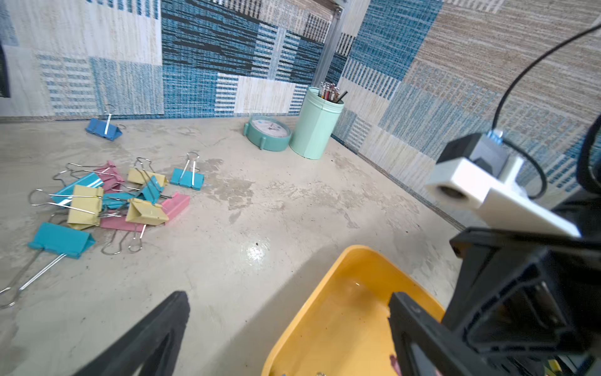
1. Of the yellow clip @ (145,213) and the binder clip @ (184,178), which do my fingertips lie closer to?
the yellow clip
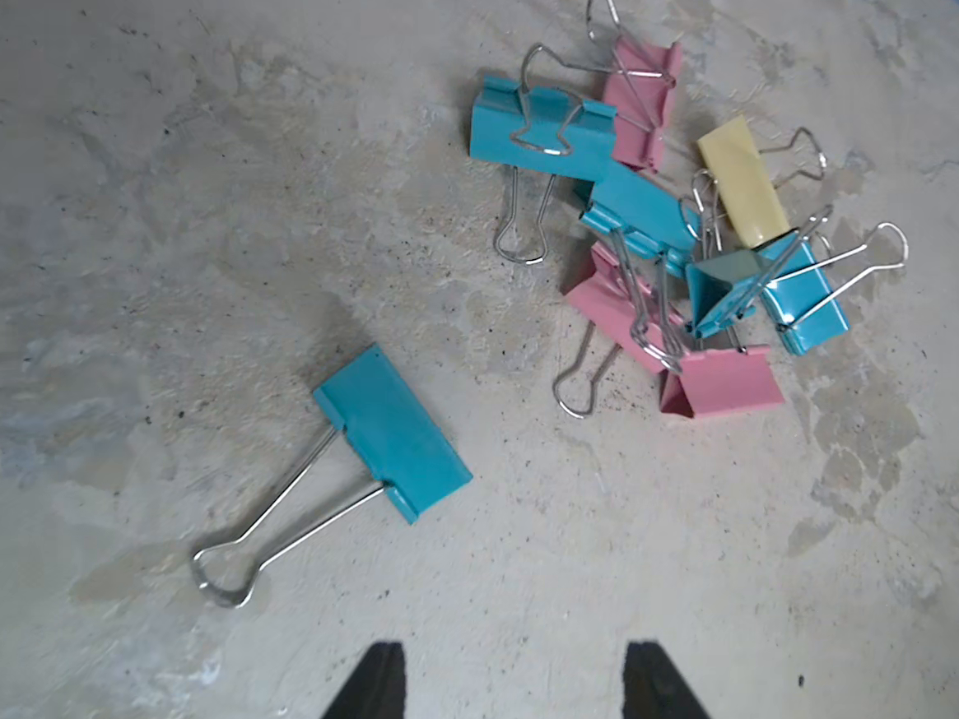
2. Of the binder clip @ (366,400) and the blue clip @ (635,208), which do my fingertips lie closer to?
the binder clip
